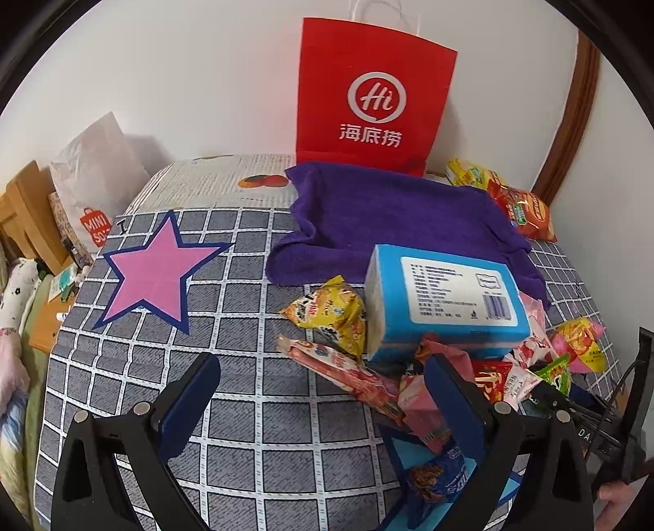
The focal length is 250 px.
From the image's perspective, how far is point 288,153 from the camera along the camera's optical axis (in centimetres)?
46.0

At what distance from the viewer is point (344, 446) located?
0.159 metres

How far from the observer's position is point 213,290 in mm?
237

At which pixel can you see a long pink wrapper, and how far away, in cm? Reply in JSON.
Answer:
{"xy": [348, 372], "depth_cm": 16.5}

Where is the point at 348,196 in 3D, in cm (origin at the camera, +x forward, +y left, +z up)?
(35.6, -3.9, 13.0)

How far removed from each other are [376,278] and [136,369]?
0.229 m

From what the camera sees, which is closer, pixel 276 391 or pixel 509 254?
pixel 276 391

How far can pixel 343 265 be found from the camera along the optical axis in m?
0.242

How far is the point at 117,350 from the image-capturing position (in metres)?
0.176

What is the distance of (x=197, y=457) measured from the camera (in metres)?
0.136

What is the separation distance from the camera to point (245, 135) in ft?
1.375

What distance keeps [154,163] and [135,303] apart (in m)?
0.399

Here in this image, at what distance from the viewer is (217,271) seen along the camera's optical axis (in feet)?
0.829

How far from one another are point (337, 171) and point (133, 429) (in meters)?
0.388

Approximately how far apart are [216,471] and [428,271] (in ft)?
0.764

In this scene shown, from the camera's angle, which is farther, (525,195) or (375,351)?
(525,195)

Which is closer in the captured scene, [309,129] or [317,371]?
[317,371]

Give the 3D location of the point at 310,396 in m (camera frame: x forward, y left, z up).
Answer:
(0.184, 0.010, -0.088)
